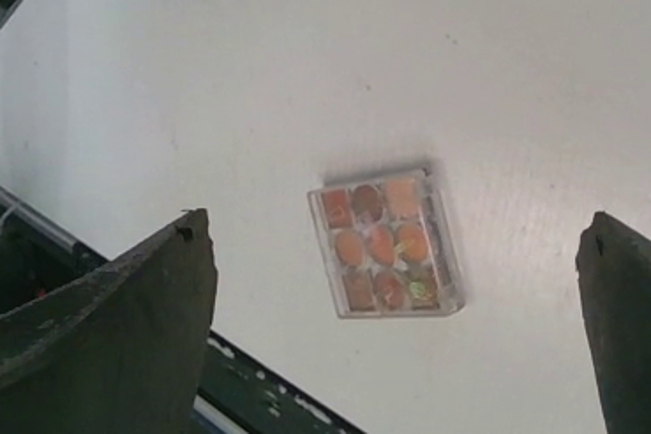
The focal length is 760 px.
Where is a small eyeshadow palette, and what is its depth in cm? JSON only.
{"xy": [380, 217], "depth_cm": 35.2}
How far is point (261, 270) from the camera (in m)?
0.42
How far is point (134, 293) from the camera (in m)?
0.10
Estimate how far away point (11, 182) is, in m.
0.61
